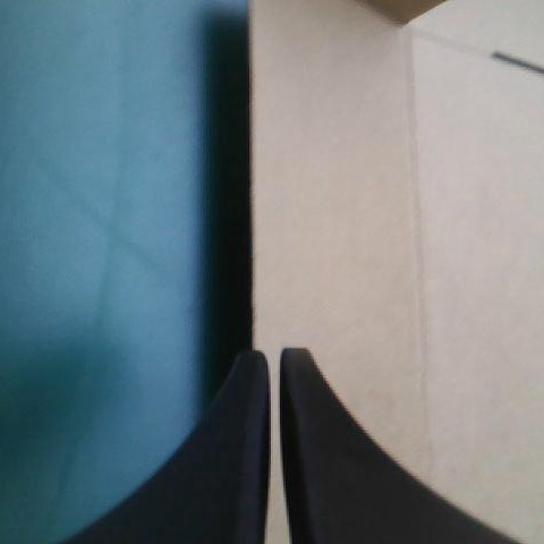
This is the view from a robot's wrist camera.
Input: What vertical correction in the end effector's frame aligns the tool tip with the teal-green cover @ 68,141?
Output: up: 0.036 meters
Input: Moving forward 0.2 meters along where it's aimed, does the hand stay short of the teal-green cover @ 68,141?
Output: no
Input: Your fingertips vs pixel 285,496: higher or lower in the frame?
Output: higher
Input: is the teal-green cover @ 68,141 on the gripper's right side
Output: no
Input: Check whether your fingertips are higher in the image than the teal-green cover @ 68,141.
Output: no
